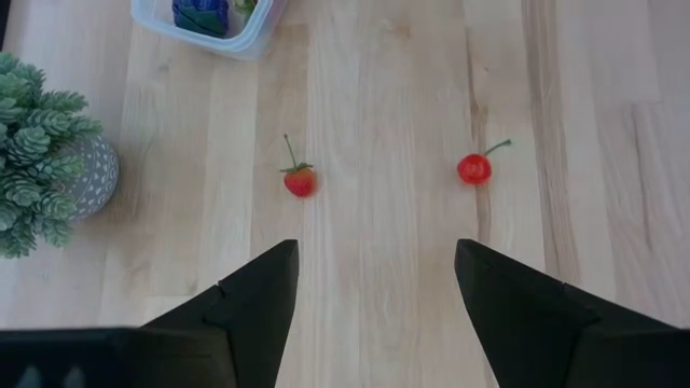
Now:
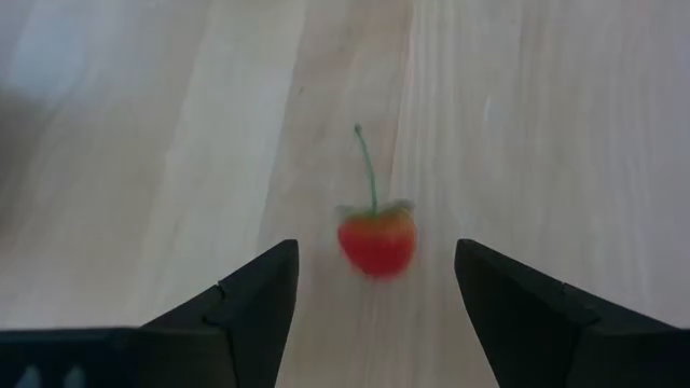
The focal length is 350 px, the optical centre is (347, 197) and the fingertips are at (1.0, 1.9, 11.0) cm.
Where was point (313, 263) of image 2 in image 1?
[275, 198]
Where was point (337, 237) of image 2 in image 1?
[282, 184]
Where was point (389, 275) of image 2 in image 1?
[306, 196]
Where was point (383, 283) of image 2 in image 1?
[306, 200]
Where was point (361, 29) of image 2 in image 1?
[285, 84]
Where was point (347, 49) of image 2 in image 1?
[280, 94]
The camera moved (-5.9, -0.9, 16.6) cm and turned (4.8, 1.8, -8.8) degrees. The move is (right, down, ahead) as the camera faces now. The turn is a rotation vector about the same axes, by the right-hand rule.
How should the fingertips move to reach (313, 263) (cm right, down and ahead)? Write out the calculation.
Same point in image 1: (275, 198)
Lens distortion: small
Without the rotation = (275, 198) rotated by (-4.8, -1.8, 8.8) degrees = (262, 215)
Shift in x = 262 − 313 = -51 px
Pixels from centre = 262 − 347 = -85 px
Depth = (focal length × move right − pixels from centre × move ahead) / shift = (350 × (-5.9) − (-85) × 16.6) / (-51) = (-2065 − (-1411)) / (-51) = -654 / (-51) = 12.8 cm
Right of the camera = (x − centre x) × depth / focal length = (313 − 347) × 12.8 / 350 = -1.2 cm
Down from the camera = (y − centre y) × depth / focal length = (263 − 197) × 12.8 / 350 = 2.4 cm
Offset = (right, down, depth) − fingertips = (-1.2, 2.4, 12.8) − (1.0, 1.9, 11.0) = (-2.2, 0.5, 1.8) cm
Would closing now pinch that exact spot? maybe
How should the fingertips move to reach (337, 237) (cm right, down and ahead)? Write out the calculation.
Same point in image 1: (282, 184)
Lens distortion: small
Without the rotation = (282, 184) rotated by (-4.8, -1.8, 8.8) degrees = (271, 203)
Shift in x = 271 − 337 = -66 px
Pixels from centre = 271 − 347 = -76 px
Depth = (focal length × move right − pixels from centre × move ahead) / shift = (350 × (-5.9) − (-76) × 16.6) / (-66) = (-2065 − (-1261.6)) / (-66) = -803.4 / (-66) = 12.2 cm
Right of the camera = (x − centre x) × depth / focal length = (337 − 347) × 12.2 / 350 = -0.3 cm
Down from the camera = (y − centre y) × depth / focal length = (237 − 197) × 12.2 / 350 = 1.4 cm
Offset = (right, down, depth) − fingertips = (-0.3, 1.4, 12.2) − (1.0, 1.9, 11.0) = (-1.3, -0.5, 1.2) cm
Would closing now pinch that exact spot? maybe
